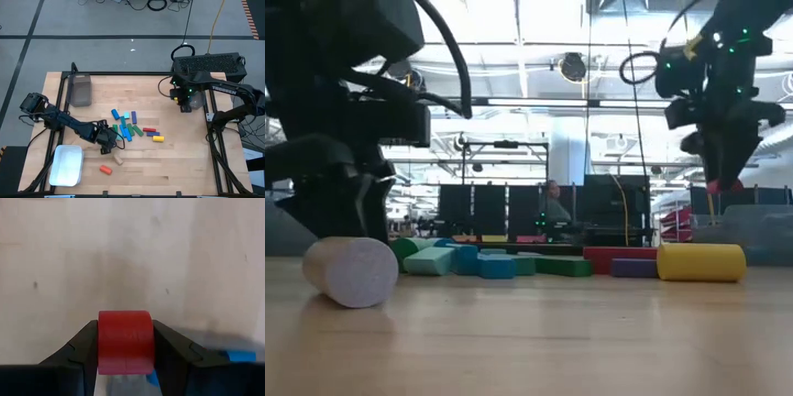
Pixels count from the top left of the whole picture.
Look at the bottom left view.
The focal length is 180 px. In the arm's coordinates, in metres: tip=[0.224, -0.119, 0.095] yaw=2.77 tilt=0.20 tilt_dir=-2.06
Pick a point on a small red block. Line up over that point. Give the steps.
Small red block: at (126, 342)
Going straight down, the gripper lands at: (124, 328)
Error right in the picture: about -0.001 m
Error up in the picture: about 0.000 m
Picture right, in the arm's axes = (cos(yaw), sin(yaw)) = (cos(2.77), sin(2.77)) = (-0.932, 0.363)
Picture up, in the arm's axes = (-sin(yaw), cos(yaw)) = (-0.363, -0.932)
Move = error right * picture right + error up * picture up = -0.001 * (-0.932, 0.363) + 0.000 * (-0.363, -0.932) = (0.001, 0.000) m
New position = tip + move = (0.224, -0.119) + (0.001, 0.000) = (0.225, -0.119) m
Distance to move = sqrt(0.001^2 + 0.000^2) = 0.001 m
Lined up before the move (within 0.02 m)? 0.001 < 0.02, so yes
